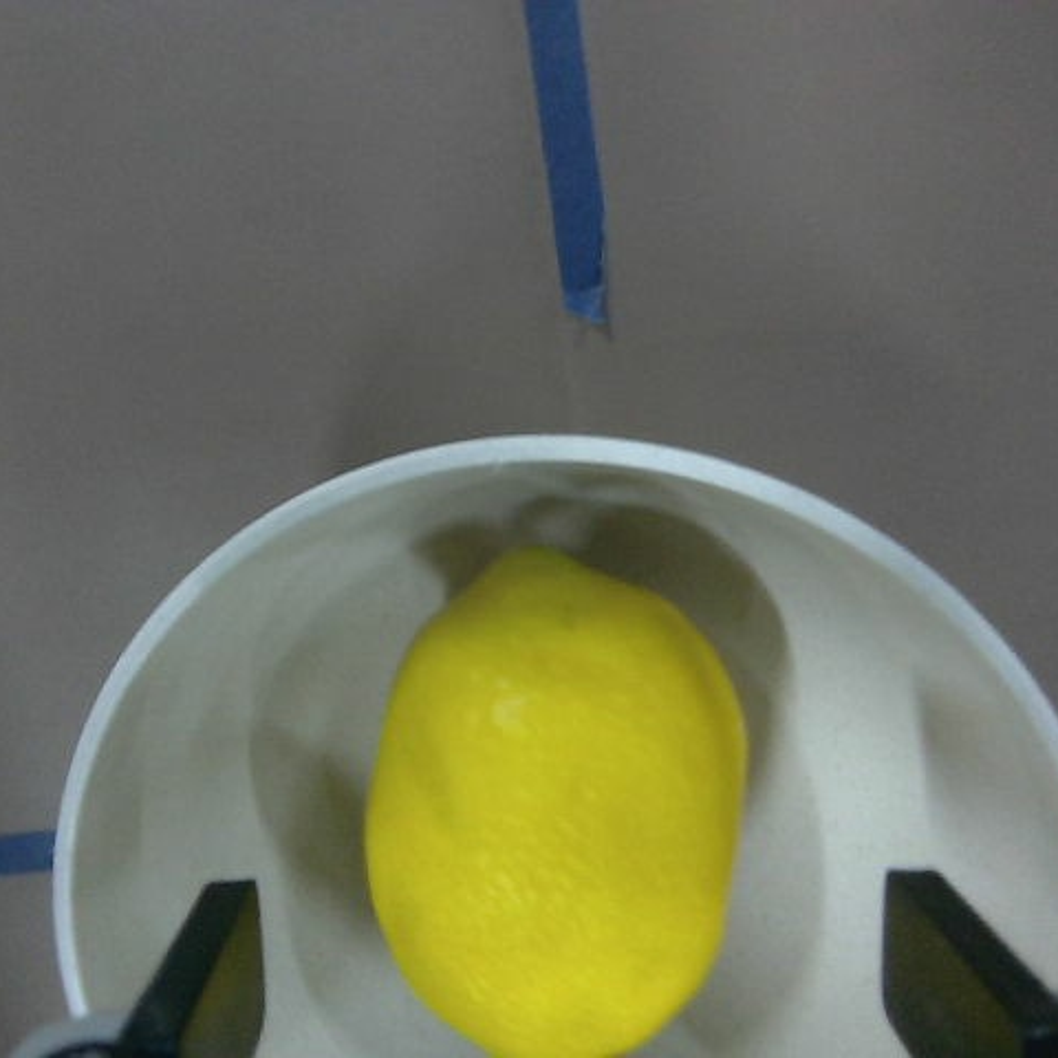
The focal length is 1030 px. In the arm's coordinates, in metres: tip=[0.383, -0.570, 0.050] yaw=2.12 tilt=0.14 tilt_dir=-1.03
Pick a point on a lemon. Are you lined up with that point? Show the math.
Lemon: pixel (554, 807)
Where the gripper would land: (564, 897)
Offset right in the picture ≈ 0.000 m
Offset up in the picture ≈ 0.017 m
Picture right, in the arm's axes = (cos(yaw), sin(yaw)) = (cos(2.12), sin(2.12)) = (-0.522, 0.853)
Picture up, in the arm's axes = (-sin(yaw), cos(yaw)) = (-0.853, -0.522)
Move = offset right · picture right + offset up · picture up = 0.000 · (-0.522, 0.853) + 0.017 · (-0.853, -0.522) = (-0.015, -0.009) m
New position = tip + move = (0.383, -0.570) + (-0.015, -0.009) = (0.368, -0.579) m
Length of the move = √((-0.015)² + (-0.009)²) = 0.017 m
Lined up (within 0.02 m)? 0.017 < 0.02, so yes
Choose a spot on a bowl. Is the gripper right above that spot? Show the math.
Bowl: pixel (223, 642)
Where the gripper would land: (564, 897)
Offset right in the picture ≈ -0.053 m
Offset up in the picture ≈ 0.040 m
Picture right, in the arm's axes = (cos(yaw), sin(yaw)) = (cos(2.12), sin(2.12)) = (-0.522, 0.853)
Picture up, in the arm's axes = (-sin(yaw), cos(yaw)) = (-0.853, -0.522)
Move = offset right · picture right + offset up · picture up = -0.053 · (-0.522, 0.853) + 0.040 · (-0.853, -0.522) = (-0.006, -0.066) m
New position = tip + move = (0.383, -0.570) + (-0.006, -0.066) = (0.377, -0.636) m
Length of the move = √((-0.006)² + (-0.066)²) = 0.066 m
Lined up (within 0.02 m)? 0.066 ≥ 0.02, so no
